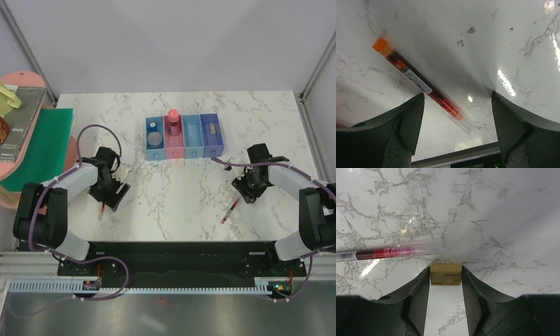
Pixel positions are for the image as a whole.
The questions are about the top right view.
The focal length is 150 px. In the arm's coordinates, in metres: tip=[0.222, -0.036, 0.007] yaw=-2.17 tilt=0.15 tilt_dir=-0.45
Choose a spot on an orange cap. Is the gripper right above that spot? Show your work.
Orange cap: pixel (381, 45)
Where the gripper would land: (457, 95)
Offset right in the picture ≈ -0.051 m
Offset up in the picture ≈ 0.063 m
Picture right, in the arm's axes = (cos(yaw), sin(yaw)) = (cos(-2.17), sin(-2.17)) = (-0.564, -0.826)
Picture up, in the arm's axes = (-sin(yaw), cos(yaw)) = (0.826, -0.564)
Move = offset right × picture right + offset up × picture up = -0.051 × (-0.564, -0.826) + 0.063 × (0.826, -0.564) = (0.081, 0.007) m
Target = tip + move = (0.222, -0.036) + (0.081, 0.007) = (0.303, -0.029) m
Length of the move = √(0.081² + 0.007²) = 0.081 m
Lined up (within 0.02 m)? 0.081 ≥ 0.02, so no
